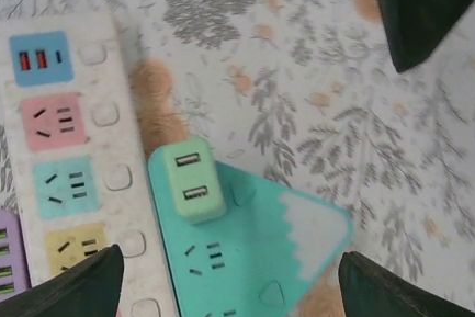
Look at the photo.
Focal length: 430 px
Input: So how long's the green plug? Round it.
Output: 4 cm.
Input: Which one is more distant from the lens: the teal triangular socket or the green plug?
Output: The teal triangular socket.
Input: What is the depth value of the white power strip? Round it.
Output: 26 cm.
